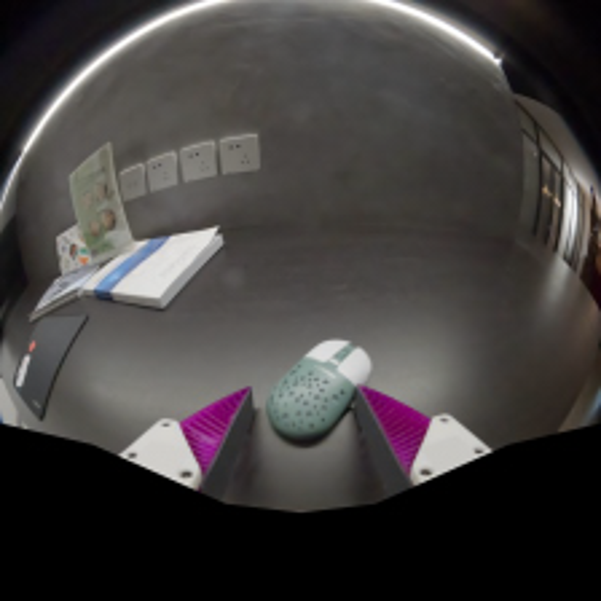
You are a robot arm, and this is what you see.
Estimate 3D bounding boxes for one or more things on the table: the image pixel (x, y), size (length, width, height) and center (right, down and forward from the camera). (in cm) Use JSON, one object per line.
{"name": "green and white computer mouse", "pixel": [309, 401], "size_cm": [9.4, 5.0, 4.1], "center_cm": [1.7, 7.5, 17.9]}

